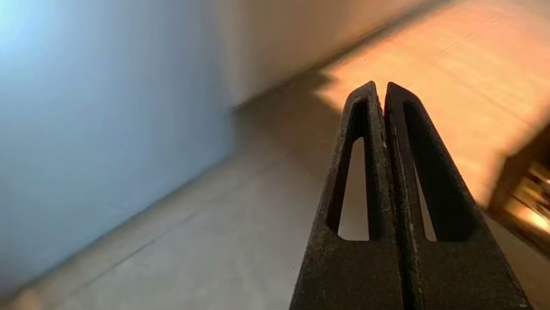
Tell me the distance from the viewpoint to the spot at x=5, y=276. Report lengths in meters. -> Somewhere near 1.07 m.
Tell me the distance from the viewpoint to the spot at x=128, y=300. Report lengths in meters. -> Somewhere near 1.12 m.
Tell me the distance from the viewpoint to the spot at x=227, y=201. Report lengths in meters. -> Somewhere near 1.26 m.
